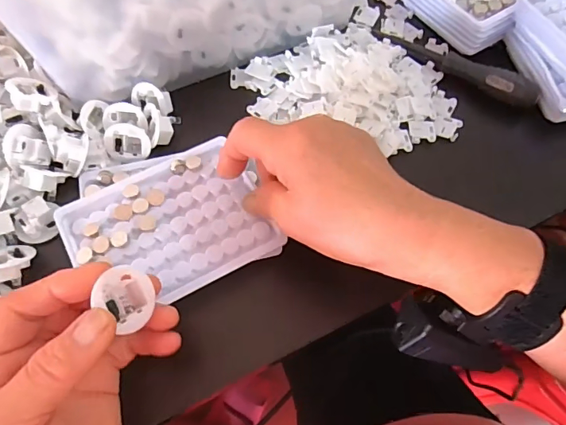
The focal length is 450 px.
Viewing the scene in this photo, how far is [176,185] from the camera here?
318mm

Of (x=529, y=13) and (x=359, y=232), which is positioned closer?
(x=359, y=232)

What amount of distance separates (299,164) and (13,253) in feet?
0.673

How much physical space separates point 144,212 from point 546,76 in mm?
324

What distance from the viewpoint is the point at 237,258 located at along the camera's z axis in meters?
0.298

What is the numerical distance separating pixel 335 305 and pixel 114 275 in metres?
0.148

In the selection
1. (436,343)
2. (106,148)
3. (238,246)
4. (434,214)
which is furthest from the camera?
(106,148)

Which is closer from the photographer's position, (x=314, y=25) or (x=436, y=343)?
(x=436, y=343)

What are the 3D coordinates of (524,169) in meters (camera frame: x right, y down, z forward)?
(0.188, -0.033, 0.353)

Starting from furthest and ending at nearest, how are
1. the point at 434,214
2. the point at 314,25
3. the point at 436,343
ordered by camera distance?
the point at 314,25
the point at 436,343
the point at 434,214

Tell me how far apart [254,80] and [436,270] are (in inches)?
8.80

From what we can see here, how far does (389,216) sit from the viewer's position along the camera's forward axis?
228mm

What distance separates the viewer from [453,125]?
1.174 ft

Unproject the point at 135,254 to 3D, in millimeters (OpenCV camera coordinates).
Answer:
(-97, 27, 298)

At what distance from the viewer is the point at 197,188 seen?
1.046 ft

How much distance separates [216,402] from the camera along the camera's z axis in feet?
3.038

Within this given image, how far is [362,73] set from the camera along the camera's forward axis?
357mm

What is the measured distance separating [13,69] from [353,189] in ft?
0.944

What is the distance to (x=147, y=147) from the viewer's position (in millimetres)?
339

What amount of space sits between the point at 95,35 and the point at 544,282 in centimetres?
33.3

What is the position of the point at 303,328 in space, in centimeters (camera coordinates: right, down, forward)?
(1.3, 7.7, 30.1)

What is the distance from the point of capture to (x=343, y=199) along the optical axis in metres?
0.230
